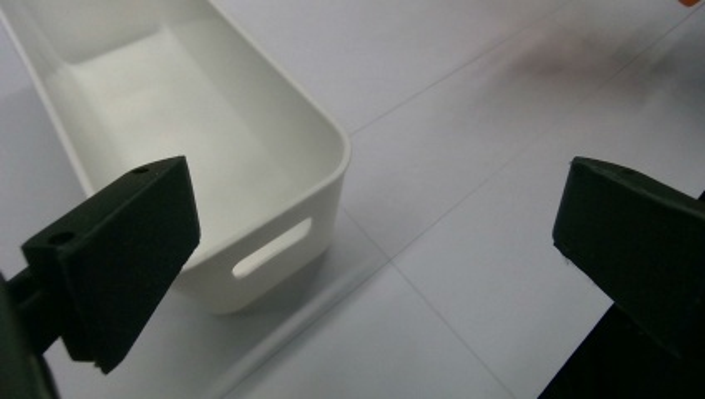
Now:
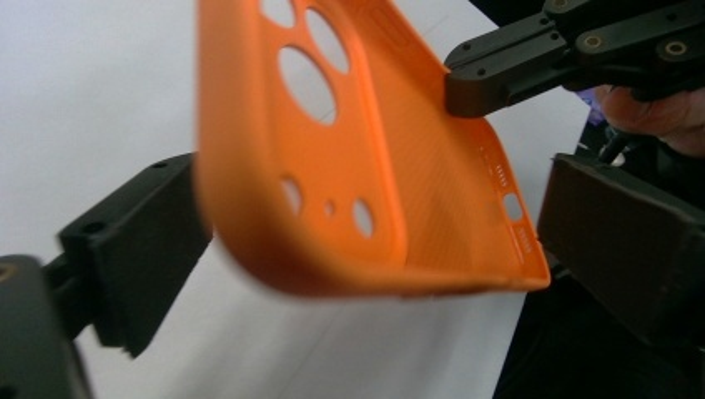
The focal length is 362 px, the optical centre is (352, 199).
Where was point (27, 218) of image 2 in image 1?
[351, 73]
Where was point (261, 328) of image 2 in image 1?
[476, 142]
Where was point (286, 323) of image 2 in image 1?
[493, 142]
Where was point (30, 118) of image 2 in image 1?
[348, 31]
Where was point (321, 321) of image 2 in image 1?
[518, 146]
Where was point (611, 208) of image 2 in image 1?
on the gripper
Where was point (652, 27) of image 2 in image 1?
out of view
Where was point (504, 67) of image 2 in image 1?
out of view
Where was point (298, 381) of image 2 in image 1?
[502, 173]
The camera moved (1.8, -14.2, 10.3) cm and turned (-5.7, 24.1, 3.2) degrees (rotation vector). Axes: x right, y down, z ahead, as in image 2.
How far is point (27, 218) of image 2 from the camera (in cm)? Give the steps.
In image 1: (351, 73)
Lens distortion: small
With the camera's turn undone = (351, 73) rotated by (5.7, -24.1, -3.2) degrees = (175, 20)
Parallax in y = 20 - 218 = -198 px
Pixels from centre = 20 - 199 = -179 px
Depth = (focal length × move down - pixels from centre × move ahead) / parallax = (362 × (-14.2) - (-179) × 10.3) / (-198) = (-5140.4 - (-1843.7)) / (-198) = -3296.7 / (-198) = 16.6 cm
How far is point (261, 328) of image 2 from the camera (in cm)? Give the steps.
In image 1: (476, 142)
Lens distortion: small
With the camera's turn undone = (476, 142) rotated by (5.7, -24.1, -3.2) degrees = (316, 105)
Parallax in y = 105 - 328 = -223 px
Pixels from centre = 105 - 199 = -94 px
Depth = (focal length × move down - pixels from centre × move ahead) / parallax = (362 × (-14.2) - (-94) × 10.3) / (-223) = (-5140.4 - (-968.2)) / (-223) = -4172.2 / (-223) = 18.7 cm
